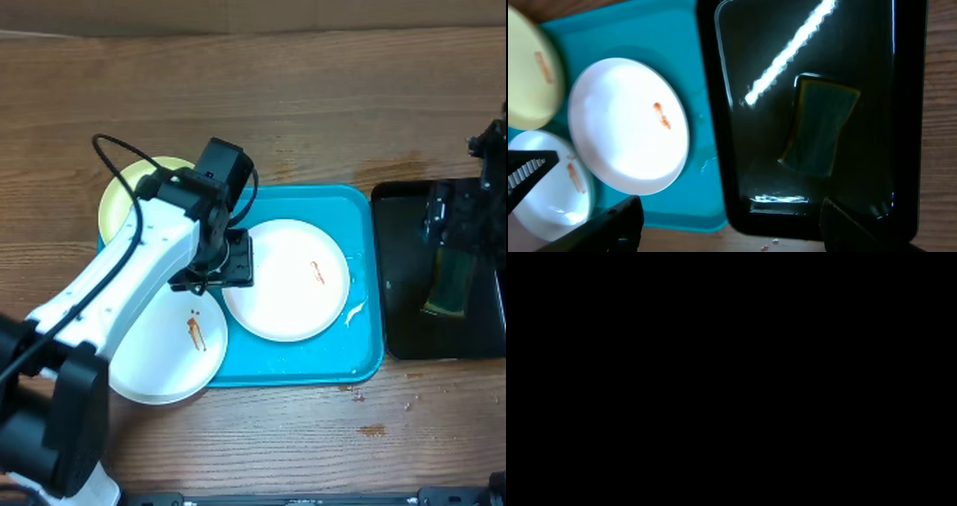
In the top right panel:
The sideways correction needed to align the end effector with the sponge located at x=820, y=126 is 3.7 in right.
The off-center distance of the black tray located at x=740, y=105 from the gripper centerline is 0.4 in right.
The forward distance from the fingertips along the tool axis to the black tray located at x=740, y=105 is 7.0 in.
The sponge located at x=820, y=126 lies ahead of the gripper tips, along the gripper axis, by 5.9 in.
